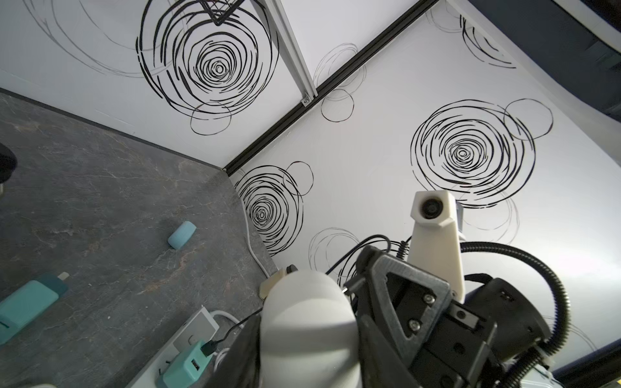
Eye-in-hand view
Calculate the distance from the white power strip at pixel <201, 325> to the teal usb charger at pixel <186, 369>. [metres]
approx 0.10 meters
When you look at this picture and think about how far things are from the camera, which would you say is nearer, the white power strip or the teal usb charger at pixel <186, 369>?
Should be the teal usb charger.
